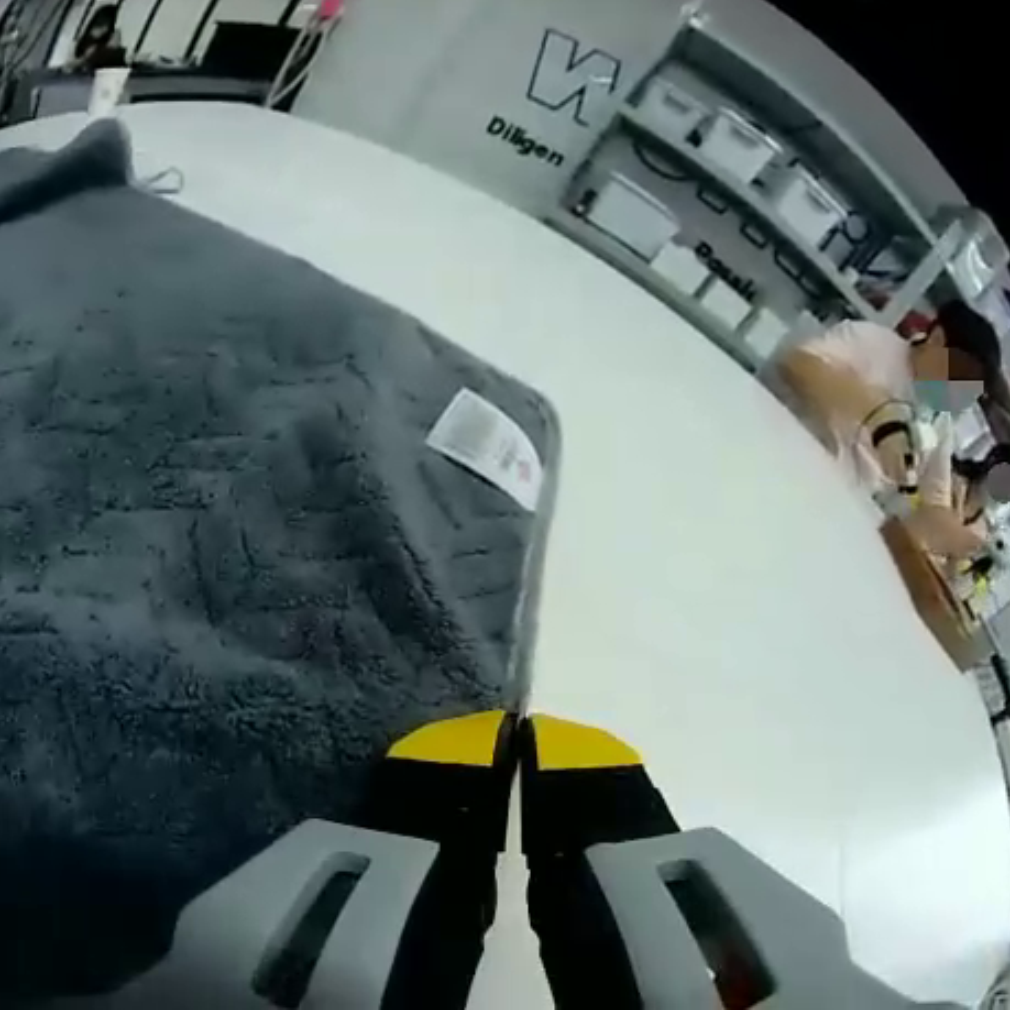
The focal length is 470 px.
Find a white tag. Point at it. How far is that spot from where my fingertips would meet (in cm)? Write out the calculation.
Where the fingertips would meet: pixel (539, 692), depth ≈ 12.8 cm
White tag: pixel (471, 432), depth ≈ 19.2 cm
Forward = object depth − fingertip depth = 19.2 − 12.8 = 6.4 cm
Right of the fingertips ≈ -2.3 cm
Down from the fingertips ≈ -8.4 cm
Total distance = √(forward² + right² + down²) = √(6.4² + (-2.3)² + (-8.4)²) = 10.8 cm
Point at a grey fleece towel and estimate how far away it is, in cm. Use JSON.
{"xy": [146, 564], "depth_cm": 9.6}
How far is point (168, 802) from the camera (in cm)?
6.5
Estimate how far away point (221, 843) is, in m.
0.066
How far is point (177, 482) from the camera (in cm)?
11.4
